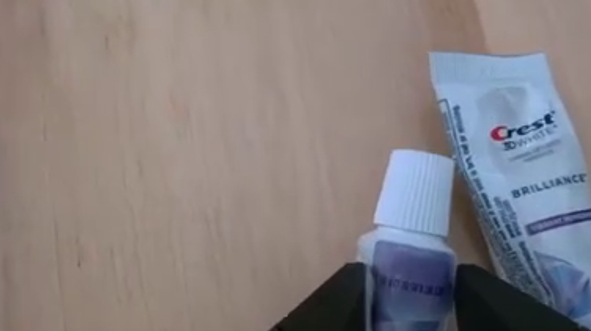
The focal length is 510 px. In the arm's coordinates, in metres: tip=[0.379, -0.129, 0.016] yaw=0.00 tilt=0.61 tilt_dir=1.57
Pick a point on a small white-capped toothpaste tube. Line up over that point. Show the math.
Small white-capped toothpaste tube: at (403, 316)
Where the gripper would land: (414, 290)
Error right in the image ≈ -0.003 m
Error up in the image ≈ -0.005 m
Image right, in the arm's axes = (cos(yaw), sin(yaw)) = (cos(0.00), sin(0.00)) = (1.000, 0.000)
Image up, in the arm's axes = (-sin(yaw), cos(yaw)) = (0.000, 1.000)
Move = error right × image right + error up × image up = -0.003 × (1.000, 0.000) + (-0.005) × (0.000, 1.000) = (-0.003, -0.005) m
Target = tip + move = (0.379, -0.129) + (-0.003, -0.005) = (0.376, -0.134) m
Length of the move = √((-0.003)² + (-0.005)²) = 0.006 m
Lined up to begin with (within 0.02 m)? 0.006 < 0.02, so yes
